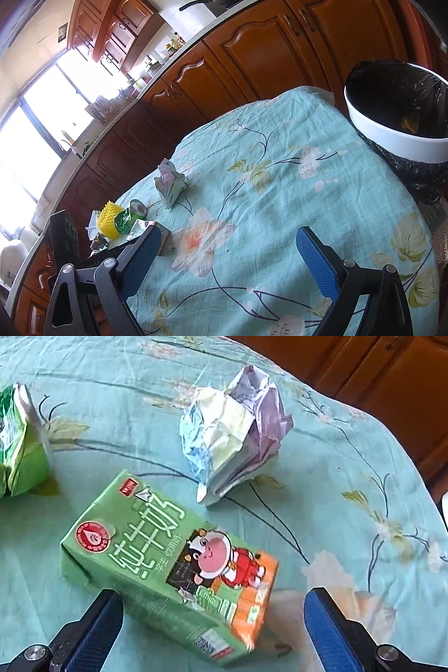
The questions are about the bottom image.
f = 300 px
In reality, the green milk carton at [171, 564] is 5 cm wide.
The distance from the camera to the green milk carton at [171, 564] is 11 cm.
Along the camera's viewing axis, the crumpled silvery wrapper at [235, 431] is 16 cm out.
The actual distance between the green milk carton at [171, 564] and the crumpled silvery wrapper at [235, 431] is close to 8 cm.
